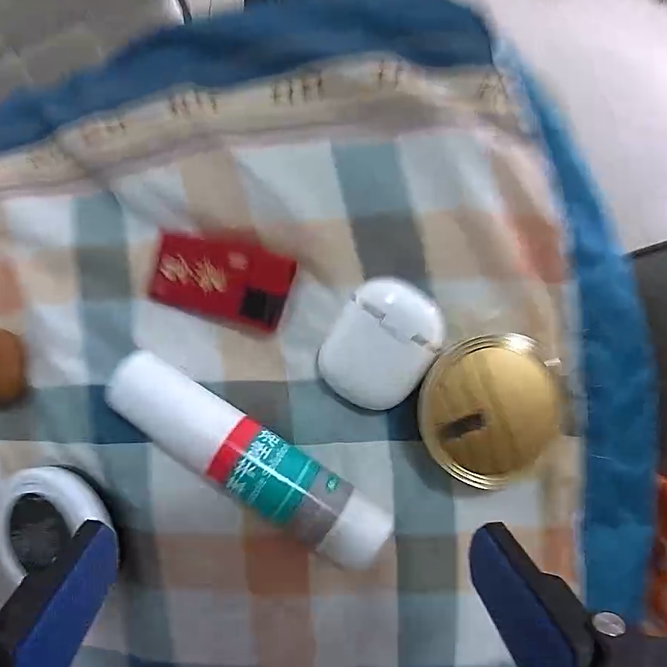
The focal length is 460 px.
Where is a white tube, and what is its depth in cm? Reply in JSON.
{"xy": [248, 459], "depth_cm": 18.6}
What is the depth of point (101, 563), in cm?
9.7
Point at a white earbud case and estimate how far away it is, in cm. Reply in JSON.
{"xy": [383, 342], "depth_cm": 17.7}
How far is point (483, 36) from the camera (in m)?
0.153
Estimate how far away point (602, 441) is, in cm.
17.9
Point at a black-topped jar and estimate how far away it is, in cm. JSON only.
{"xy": [51, 520], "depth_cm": 19.2}
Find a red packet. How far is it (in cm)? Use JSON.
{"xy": [219, 281], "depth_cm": 19.7}
